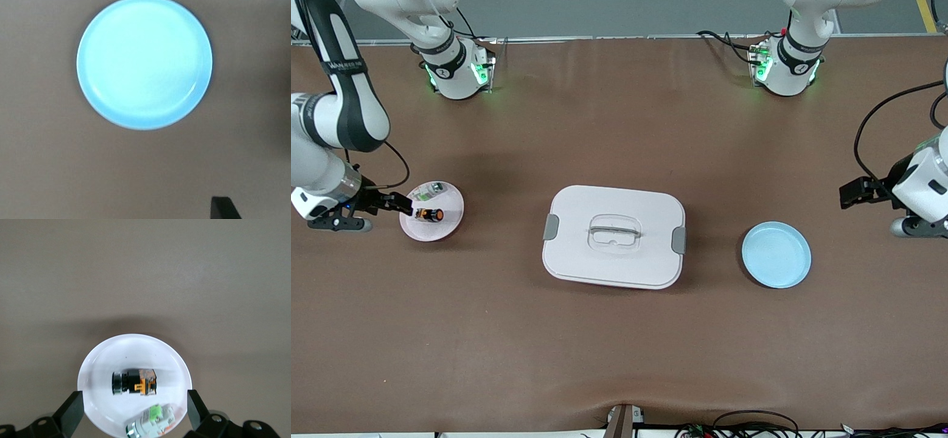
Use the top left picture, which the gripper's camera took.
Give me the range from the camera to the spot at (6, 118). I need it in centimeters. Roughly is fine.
Approximately 54 centimeters.

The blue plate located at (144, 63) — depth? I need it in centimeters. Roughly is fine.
Approximately 51 centimeters.

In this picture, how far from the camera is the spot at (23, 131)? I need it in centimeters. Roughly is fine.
Approximately 55 centimeters.

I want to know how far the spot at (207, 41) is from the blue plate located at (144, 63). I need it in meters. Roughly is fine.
Approximately 0.09 meters.

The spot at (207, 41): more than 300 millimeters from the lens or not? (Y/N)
Y.

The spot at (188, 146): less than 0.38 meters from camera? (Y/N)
N.

